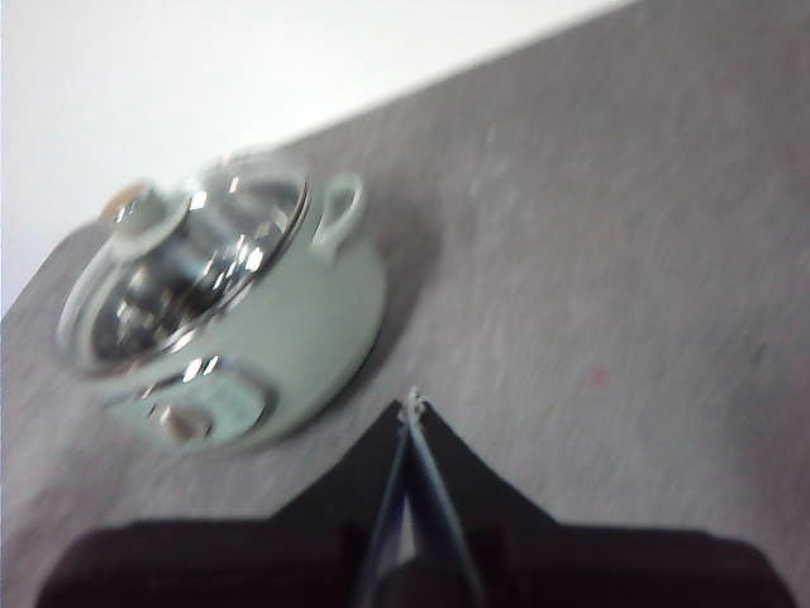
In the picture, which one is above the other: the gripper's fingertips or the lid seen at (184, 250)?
the lid seen at (184, 250)

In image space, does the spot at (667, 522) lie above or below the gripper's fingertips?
below

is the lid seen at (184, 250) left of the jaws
yes

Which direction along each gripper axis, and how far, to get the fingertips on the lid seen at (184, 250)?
7.0 inches left, 2.0 inches down, 12.4 inches forward

